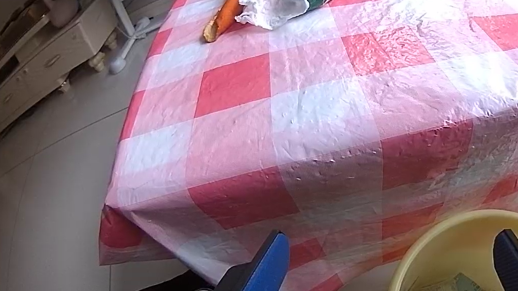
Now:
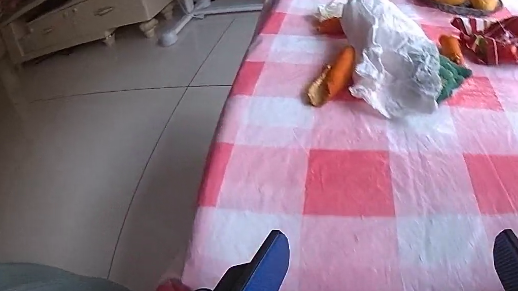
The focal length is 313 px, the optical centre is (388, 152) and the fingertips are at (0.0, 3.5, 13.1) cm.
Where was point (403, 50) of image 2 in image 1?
out of view
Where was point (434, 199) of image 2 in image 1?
[308, 75]
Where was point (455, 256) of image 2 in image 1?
[326, 114]
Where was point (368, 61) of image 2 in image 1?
out of view
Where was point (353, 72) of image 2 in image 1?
[238, 5]
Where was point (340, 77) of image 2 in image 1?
[228, 12]
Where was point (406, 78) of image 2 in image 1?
out of view
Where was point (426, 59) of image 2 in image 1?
out of view
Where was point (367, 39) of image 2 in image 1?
out of view
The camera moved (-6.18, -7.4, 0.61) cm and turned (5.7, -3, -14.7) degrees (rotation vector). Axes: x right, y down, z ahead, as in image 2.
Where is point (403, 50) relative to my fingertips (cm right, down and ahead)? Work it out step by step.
In image 1: out of view, so can't triangulate
Depth by eye: about 27.7 cm
Right of the camera: about 1.3 cm
Down from the camera: about -9.3 cm
Offset = (right, down, depth) - fingertips = (1.3, -9.3, 27.7) - (0.0, 3.5, 13.1) = (1.3, -12.8, 14.6) cm
Would closing now pinch that exact spot? no
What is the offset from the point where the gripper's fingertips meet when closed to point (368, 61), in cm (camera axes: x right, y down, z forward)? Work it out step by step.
In image 1: out of view, so can't triangulate
Depth by eye: about 26.1 cm
Right of the camera: about -1.7 cm
Down from the camera: about -7.8 cm
Offset = (right, down, depth) - fingertips = (-1.7, -7.8, 26.1) - (0.0, 3.5, 13.1) = (-1.7, -11.3, 13.0) cm
Would closing now pinch that exact spot? no
